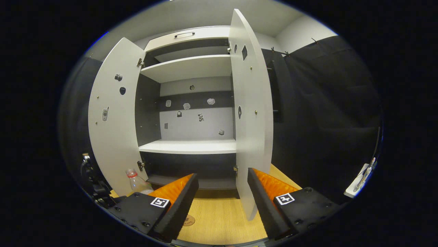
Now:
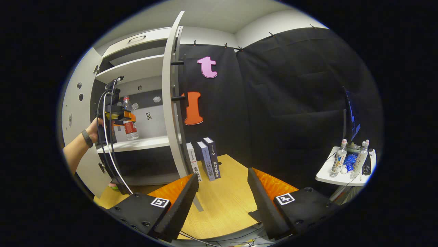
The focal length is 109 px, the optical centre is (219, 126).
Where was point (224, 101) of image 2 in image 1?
[277, 109]
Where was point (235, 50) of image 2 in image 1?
[283, 55]
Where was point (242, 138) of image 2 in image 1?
[289, 148]
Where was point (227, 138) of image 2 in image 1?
[275, 147]
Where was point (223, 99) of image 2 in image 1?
[276, 106]
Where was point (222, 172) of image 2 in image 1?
hidden
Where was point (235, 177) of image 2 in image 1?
hidden
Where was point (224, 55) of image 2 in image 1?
[274, 60]
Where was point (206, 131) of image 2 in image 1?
hidden
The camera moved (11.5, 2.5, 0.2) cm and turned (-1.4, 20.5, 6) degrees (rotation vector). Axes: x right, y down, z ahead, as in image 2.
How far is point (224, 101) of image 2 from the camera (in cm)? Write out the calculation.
Match in image 1: (277, 109)
Lens distortion: too large to triangulate
Depth by eye ≈ 101.9 cm
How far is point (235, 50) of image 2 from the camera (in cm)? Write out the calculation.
Match in image 1: (283, 55)
Lens distortion: too large to triangulate
Depth by eye ≈ 110.1 cm
